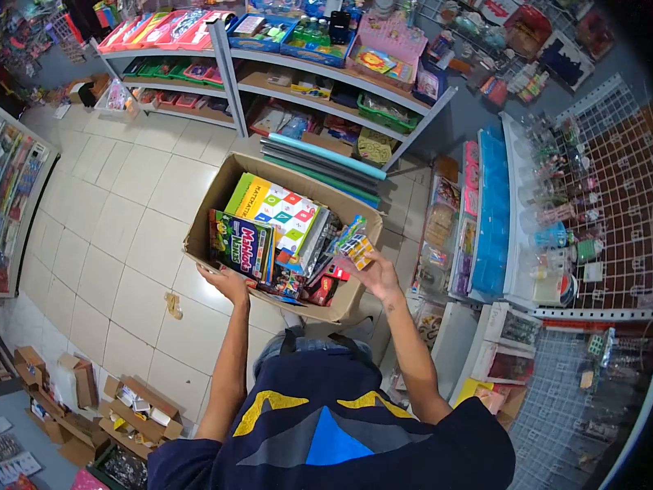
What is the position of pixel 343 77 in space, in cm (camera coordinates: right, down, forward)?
(8.1, -64.5, 81.3)

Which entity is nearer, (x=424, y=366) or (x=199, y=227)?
(x=424, y=366)

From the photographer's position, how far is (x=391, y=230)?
154.3 centimetres

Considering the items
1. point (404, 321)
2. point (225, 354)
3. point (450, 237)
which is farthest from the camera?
point (450, 237)

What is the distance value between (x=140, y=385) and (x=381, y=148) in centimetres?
204.6

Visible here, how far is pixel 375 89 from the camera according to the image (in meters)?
0.838

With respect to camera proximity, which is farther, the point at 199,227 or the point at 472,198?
the point at 472,198

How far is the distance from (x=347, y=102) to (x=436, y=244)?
0.915 m

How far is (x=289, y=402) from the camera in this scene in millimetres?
302

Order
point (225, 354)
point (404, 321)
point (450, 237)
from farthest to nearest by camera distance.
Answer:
point (450, 237) > point (404, 321) > point (225, 354)

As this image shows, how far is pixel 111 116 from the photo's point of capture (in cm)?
122.1

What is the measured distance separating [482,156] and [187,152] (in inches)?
67.85

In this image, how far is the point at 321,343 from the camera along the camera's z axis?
57.9cm

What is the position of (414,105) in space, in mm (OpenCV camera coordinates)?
(369, -559, 865)

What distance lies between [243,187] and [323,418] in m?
0.617

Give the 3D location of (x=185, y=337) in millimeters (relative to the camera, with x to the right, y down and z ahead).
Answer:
(-806, 539, 1214)

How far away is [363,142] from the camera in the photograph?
4.517 ft

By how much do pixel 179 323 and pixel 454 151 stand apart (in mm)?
1976

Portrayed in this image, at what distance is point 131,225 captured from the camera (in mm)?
1226

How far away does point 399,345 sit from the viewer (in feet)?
1.539

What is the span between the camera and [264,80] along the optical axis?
96.7cm

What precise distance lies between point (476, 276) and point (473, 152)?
0.690m

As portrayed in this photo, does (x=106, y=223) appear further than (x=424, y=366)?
Yes
